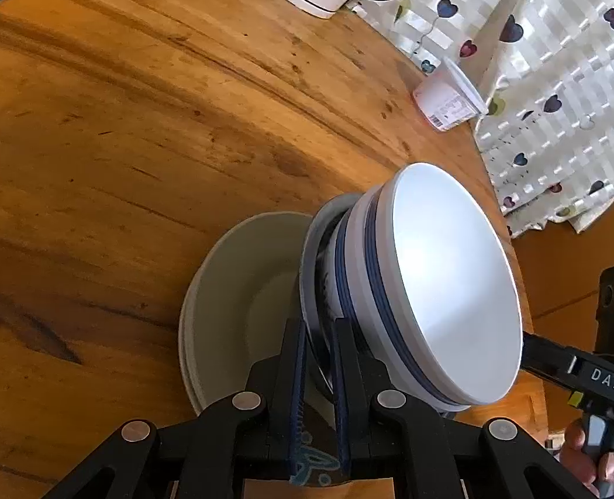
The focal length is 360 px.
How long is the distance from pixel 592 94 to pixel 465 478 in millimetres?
1135

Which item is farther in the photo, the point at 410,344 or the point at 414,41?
the point at 414,41

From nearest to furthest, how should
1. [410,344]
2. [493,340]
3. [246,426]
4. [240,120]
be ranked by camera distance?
[246,426]
[410,344]
[493,340]
[240,120]

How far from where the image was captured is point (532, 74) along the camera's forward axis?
0.60 metres

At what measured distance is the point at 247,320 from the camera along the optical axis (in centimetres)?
16.2

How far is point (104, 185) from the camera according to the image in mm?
170

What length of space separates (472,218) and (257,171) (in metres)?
0.15

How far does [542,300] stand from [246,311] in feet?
3.97

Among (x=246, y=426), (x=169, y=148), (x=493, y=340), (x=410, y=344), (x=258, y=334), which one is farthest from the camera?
(x=169, y=148)

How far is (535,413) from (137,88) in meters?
0.60

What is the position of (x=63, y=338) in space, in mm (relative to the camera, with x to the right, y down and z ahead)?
(-109, 40, 130)

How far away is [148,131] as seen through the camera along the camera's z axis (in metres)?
0.20

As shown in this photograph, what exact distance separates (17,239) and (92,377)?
0.07 metres

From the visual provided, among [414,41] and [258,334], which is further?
[414,41]

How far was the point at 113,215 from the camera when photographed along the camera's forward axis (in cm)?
16.8

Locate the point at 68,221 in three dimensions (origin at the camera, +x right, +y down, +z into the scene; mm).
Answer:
(-119, -13, 150)

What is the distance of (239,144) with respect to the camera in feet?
0.81

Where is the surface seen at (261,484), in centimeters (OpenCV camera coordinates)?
(-2.5, 12.4, 15.9)

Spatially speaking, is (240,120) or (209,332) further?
(240,120)

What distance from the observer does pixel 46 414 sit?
0.11 metres

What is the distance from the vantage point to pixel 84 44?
0.18 metres

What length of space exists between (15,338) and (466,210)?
21.8cm

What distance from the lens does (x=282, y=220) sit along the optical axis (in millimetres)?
197
